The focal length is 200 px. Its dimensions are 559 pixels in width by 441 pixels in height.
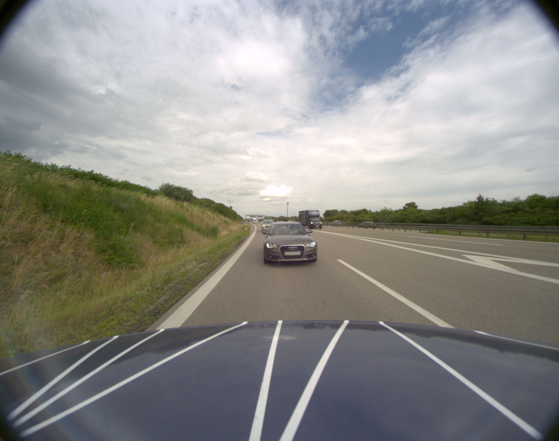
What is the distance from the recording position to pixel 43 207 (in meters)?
7.63

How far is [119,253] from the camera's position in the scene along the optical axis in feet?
25.0

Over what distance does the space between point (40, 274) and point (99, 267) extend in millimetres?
1603

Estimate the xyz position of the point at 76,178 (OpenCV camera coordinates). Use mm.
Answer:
(-20483, -4415, 19692)

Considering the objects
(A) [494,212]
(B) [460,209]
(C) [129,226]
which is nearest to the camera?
(C) [129,226]

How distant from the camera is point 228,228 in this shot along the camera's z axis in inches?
1313

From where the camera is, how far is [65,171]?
61.5 ft

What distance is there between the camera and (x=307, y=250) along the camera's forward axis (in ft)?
20.9

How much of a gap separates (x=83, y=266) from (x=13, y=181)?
6274mm

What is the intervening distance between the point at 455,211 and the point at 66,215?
166 ft

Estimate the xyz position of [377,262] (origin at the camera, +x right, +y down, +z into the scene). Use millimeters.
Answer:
(3631, 1468, 7315)

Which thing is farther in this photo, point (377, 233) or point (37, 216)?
point (377, 233)

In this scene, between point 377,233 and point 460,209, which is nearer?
point 377,233

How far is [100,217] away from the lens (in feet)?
29.9

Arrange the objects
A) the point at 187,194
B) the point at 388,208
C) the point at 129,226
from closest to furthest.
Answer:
the point at 129,226, the point at 187,194, the point at 388,208

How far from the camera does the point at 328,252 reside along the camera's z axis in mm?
9739

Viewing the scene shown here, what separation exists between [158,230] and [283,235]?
8.69 metres

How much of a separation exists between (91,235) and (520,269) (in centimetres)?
1525

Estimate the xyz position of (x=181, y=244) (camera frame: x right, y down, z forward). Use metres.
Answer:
(-6.55, 1.44, 12.96)

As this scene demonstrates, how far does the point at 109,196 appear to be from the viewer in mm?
11941

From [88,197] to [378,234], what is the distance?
22.7 metres

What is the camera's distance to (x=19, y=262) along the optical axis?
536cm

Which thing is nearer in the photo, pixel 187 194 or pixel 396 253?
pixel 396 253
